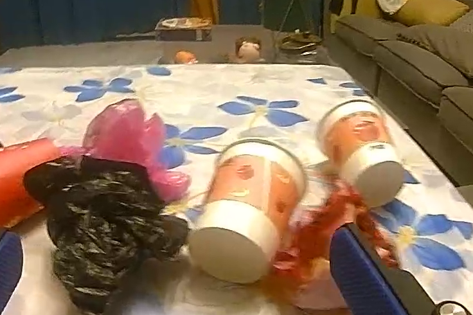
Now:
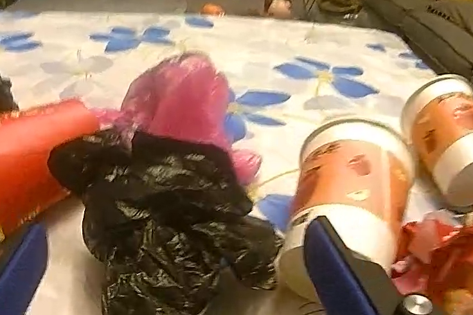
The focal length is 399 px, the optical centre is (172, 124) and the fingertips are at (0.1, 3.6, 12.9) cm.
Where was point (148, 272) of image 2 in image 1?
[83, 243]
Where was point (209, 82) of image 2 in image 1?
[141, 120]
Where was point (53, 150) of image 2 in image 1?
[26, 173]
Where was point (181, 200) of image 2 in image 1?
[111, 200]
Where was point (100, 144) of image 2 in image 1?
[59, 167]
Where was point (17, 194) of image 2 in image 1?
[2, 206]
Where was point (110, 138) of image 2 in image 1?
[66, 163]
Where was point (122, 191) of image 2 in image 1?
[71, 196]
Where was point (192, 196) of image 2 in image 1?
[119, 198]
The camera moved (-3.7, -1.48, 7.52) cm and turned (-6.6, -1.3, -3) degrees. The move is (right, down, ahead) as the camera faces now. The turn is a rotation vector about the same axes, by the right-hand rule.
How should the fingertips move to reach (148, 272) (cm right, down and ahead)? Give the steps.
Same point in image 1: (83, 243)
Lens distortion: small
With the camera's turn undone = (83, 243) rotated by (6.6, 1.3, 3) degrees = (90, 190)
Parallax in y = 190 - 272 = -82 px
Pixels from centre = 190 - 124 = 66 px
Depth = (focal length * move down - pixels from centre * move ahead) / parallax = (399 * (-1.48) - 66 * 7.52) / (-82) = (-590.52 - 496.32) / (-82) = -1086.84 / (-82) = 13.3 cm
Right of the camera ~ -0.8 cm
Down from the camera ~ 5.2 cm
From the fingertips = (right, down, depth) - fingertips = (-0.8, 5.2, 13.3) - (0.1, 3.6, 12.9) = (-0.9, 1.6, 0.4) cm
Would the fingertips close on that exact spot? maybe
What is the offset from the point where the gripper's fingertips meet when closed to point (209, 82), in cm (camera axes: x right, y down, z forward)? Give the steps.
Same point in image 1: (141, 120)
Lens distortion: small
With the camera's turn undone = (141, 120) rotated by (6.6, 1.3, 3) degrees = (151, 72)
Parallax in x = 151 - 209 = -58 px
Pixels from centre = 151 - 172 = -21 px
Depth = (focal length * move right - pixels from centre * move ahead) / parallax = (399 * (-3.7) - (-21) * 7.52) / (-58) = (-1476.3 - (-157.92)) / (-58) = -1318.38 / (-58) = 22.7 cm
Right of the camera = (x - centre x) * depth / focal length = (209 - 172) * 22.7 / 399 = 2.1 cm
Down from the camera = (y - centre y) * depth / focal length = (82 - 124) * 22.7 / 399 = -2.4 cm
From the fingertips = (right, down, depth) - fingertips = (2.1, -2.4, 22.7) - (0.1, 3.6, 12.9) = (2.0, -6.0, 9.8) cm
Would the fingertips close on that exact spot? no
